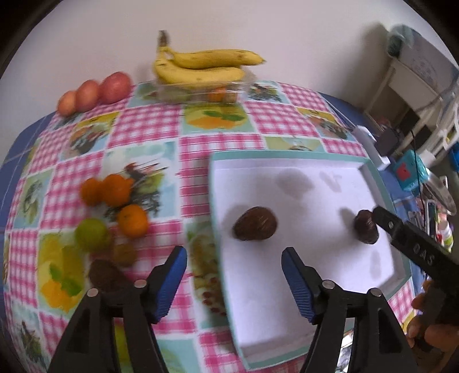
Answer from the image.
Could you tell me whether the dark brown fruit at (257, 223) would fit into a gap 2 cm wide? -> No
Compute the depth of the green fruit at (93, 237) in camera coordinates. Measure in cm. -> 13.3
The dark brown fruit at (257, 223) and the white tray at (314, 193): which of them is farther from the lens? -> white tray
